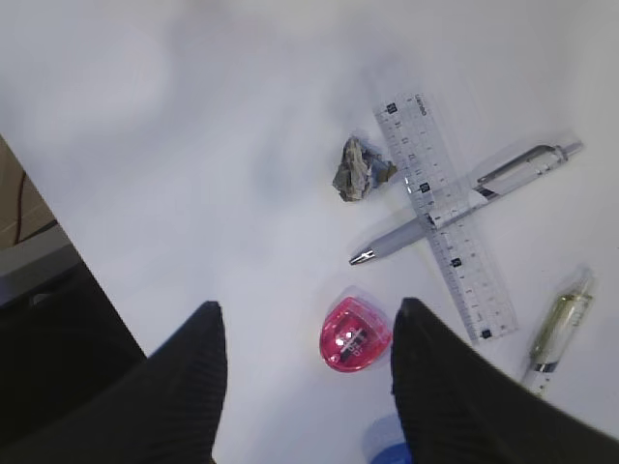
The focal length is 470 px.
- Report the depth value at point column 535, row 46. A rough figure will do. Tell me briefly.
- 28 cm.
- How far do you reckon the ruler @ column 445, row 217 is from point column 23, row 34? A rough figure will do. Tell me briefly. (Use 'skip' if it's out of view.)
- About 30 cm, straight-line.
- Is a grey pen in the frame?
- yes
- How far off is the pink sharpener from whoever took this picture? A rough figure will do. Tell me briefly. (Use 'skip' if it's out of view.)
- It's about 28 cm away.
- How far apart, point to point, are the desk @ column 193, row 116 and point column 44, row 99? A rough figure will do. Tell me briefly. (Use 'skip' if it's out of view.)
- Close to 10 cm.
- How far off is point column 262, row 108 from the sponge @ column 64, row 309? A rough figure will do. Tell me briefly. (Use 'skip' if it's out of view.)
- skip
